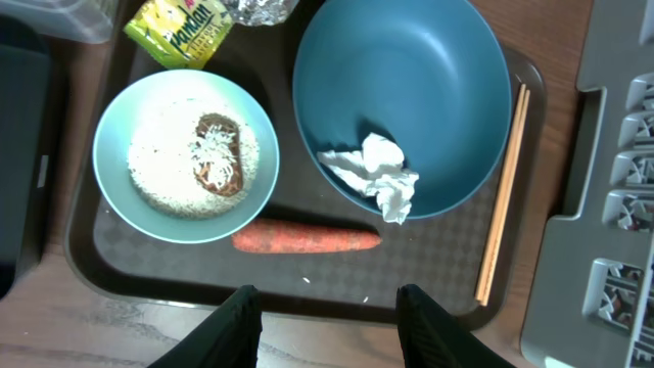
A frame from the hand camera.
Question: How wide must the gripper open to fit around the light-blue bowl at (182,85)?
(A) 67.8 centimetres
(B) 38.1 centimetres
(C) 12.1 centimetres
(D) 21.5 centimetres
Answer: (C) 12.1 centimetres

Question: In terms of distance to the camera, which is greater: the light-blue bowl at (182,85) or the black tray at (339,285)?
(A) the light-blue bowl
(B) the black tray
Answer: (B) the black tray

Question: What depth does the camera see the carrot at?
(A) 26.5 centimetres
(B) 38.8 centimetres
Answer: (A) 26.5 centimetres

